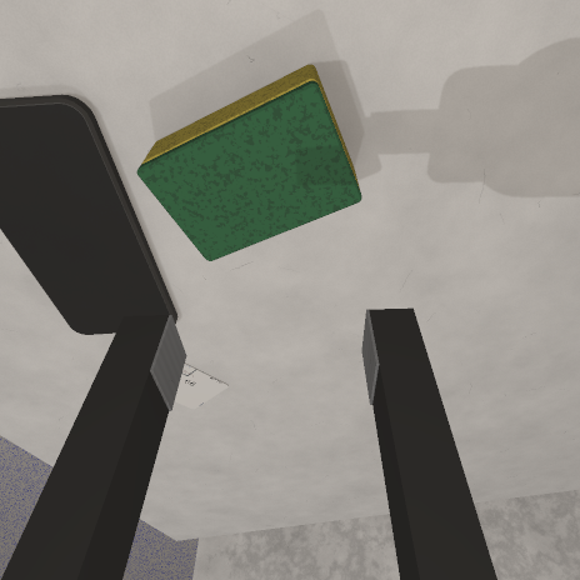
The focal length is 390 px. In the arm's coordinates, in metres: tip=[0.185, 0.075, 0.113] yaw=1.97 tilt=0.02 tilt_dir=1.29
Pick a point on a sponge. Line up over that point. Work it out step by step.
Sponge: pixel (254, 166)
Where the gripper would land: (280, 168)
Error right in the picture ~ -0.013 m
Error up in the picture ~ 0.001 m
Picture right, in the arm's axes = (cos(yaw), sin(yaw)) = (cos(1.97), sin(1.97)) = (-0.389, 0.921)
Picture up, in the arm's axes = (-sin(yaw), cos(yaw)) = (-0.921, -0.389)
Move = error right * picture right + error up * picture up = -0.013 * (-0.389, 0.921) + 0.001 * (-0.921, -0.389) = (0.004, -0.012) m
Goal = tip + move = (0.185, 0.075) + (0.004, -0.012) = (0.189, 0.063) m
Length of the move = sqrt(0.004**2 + (-0.012)**2) = 0.013 m
Already lined up (within 0.02 m)? 0.013 < 0.02, so yes
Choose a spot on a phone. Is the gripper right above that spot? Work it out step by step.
Phone: pixel (56, 204)
Where the gripper would land: (280, 168)
Error right in the picture ~ -0.124 m
Error up in the picture ~ -0.029 m
Picture right, in the arm's axes = (cos(yaw), sin(yaw)) = (cos(1.97), sin(1.97)) = (-0.389, 0.921)
Picture up, in the arm's axes = (-sin(yaw), cos(yaw)) = (-0.921, -0.389)
Move = error right * picture right + error up * picture up = -0.124 * (-0.389, 0.921) + (-0.029) * (-0.921, -0.389) = (0.075, -0.103) m
Goal = tip + move = (0.185, 0.075) + (0.075, -0.103) = (0.260, -0.028) m
Length of the move = sqrt(0.075**2 + (-0.103)**2) = 0.127 m
Lined up (within 0.02 m)? 0.127 >= 0.02, so no
